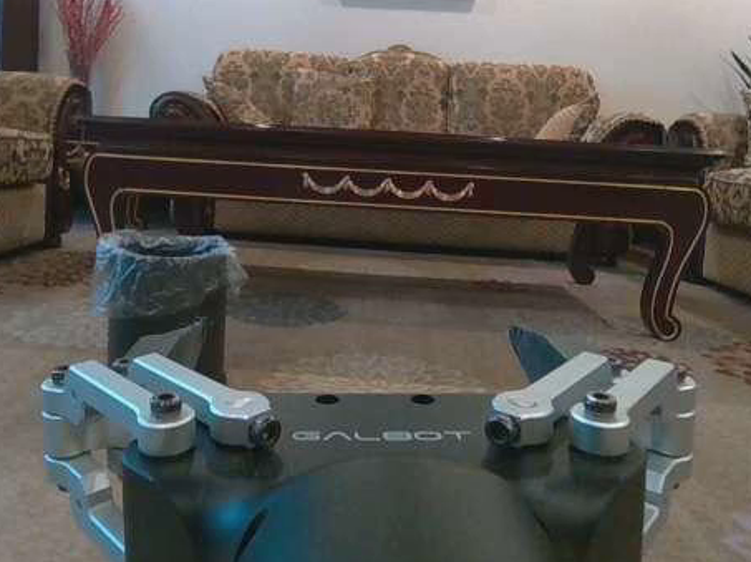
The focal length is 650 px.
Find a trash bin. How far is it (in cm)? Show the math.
Location: (163, 284)
Edges: (94, 288), (224, 309)
Apparent size = sqrt((224 - 94)^2 + (309 - 288)^2) = 132 px
Real size: about 23.4 cm
Distance from the camera = focal length * real size / apparent size = 650 * 23.4 / 132 = 115.2 cm
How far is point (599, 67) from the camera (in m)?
3.71
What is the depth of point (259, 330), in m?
1.61
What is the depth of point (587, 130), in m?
2.99
